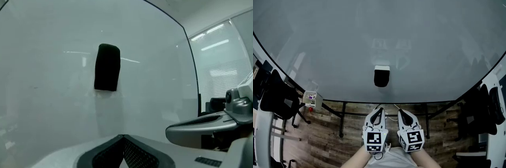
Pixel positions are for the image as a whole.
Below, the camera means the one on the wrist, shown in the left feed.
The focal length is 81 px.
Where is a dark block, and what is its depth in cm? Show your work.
Pixel: (107, 67)
Edges: (95, 66), (119, 68)
Span in pixels = sqrt((119 - 95)^2 + (68 - 66)^2) = 24 px
Real span: about 6.0 cm
Depth = focal length * real span / span in pixels = 81 * 6.0 / 24 = 20.2 cm
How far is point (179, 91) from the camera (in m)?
0.329
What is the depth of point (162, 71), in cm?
28.7
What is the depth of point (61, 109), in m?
0.153
